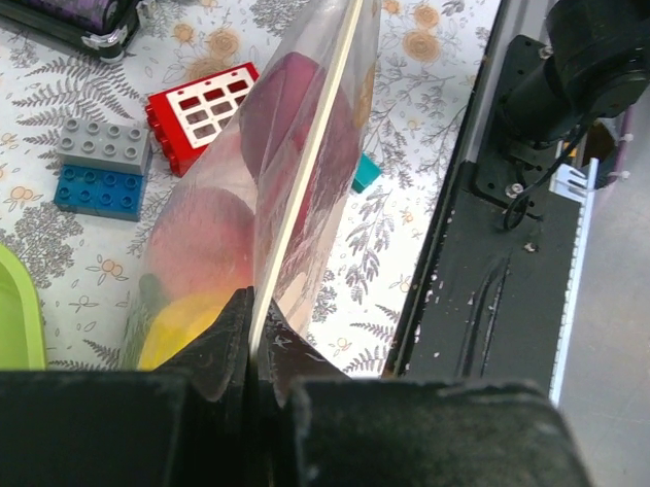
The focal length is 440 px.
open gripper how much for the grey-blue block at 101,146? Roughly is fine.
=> It measures about 3 centimetres.
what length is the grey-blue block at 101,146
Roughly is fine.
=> It comes to about 7 centimetres.
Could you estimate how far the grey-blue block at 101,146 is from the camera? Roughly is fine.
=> Depth: 33 centimetres.
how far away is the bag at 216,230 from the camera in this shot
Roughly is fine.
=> It's about 20 centimetres away.
